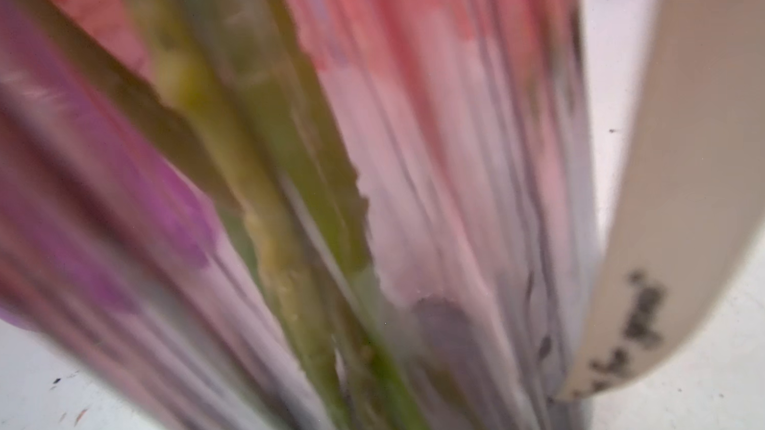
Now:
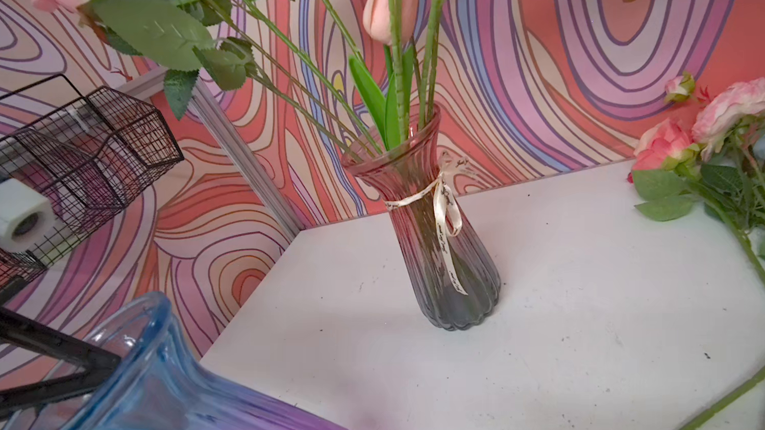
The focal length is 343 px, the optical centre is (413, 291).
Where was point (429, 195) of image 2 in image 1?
out of view
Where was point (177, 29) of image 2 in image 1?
out of view
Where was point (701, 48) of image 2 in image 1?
out of view
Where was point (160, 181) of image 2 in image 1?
out of view
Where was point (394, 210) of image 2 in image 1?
out of view
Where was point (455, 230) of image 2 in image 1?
out of view
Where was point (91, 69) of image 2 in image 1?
out of view
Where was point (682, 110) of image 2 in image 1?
out of view
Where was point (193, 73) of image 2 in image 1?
out of view
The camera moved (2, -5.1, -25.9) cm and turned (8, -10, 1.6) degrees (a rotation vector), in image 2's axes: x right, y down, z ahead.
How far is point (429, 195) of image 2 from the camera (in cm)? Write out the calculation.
In image 1: out of view, so can't triangulate
Depth ≈ 31.4 cm
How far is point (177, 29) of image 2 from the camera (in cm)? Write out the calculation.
In image 1: out of view, so can't triangulate
Depth ≈ 25.7 cm
